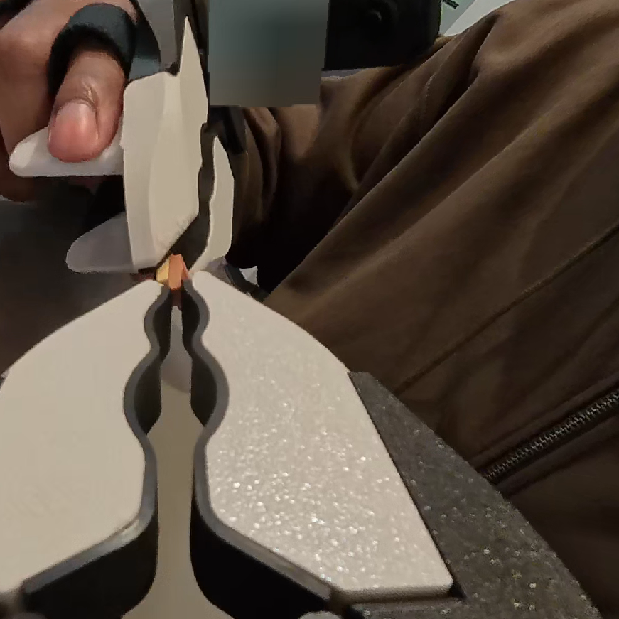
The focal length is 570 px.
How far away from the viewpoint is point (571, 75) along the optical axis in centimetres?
34.1

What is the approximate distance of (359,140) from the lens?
413 millimetres

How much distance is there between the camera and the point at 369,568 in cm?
6.9

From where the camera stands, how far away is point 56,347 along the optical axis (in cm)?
9.4

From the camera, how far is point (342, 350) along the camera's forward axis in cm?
34.1

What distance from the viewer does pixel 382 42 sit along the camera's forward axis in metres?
0.235

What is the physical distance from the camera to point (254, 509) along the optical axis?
2.85 inches

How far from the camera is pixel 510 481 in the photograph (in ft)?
0.935

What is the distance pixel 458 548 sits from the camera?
0.240 feet
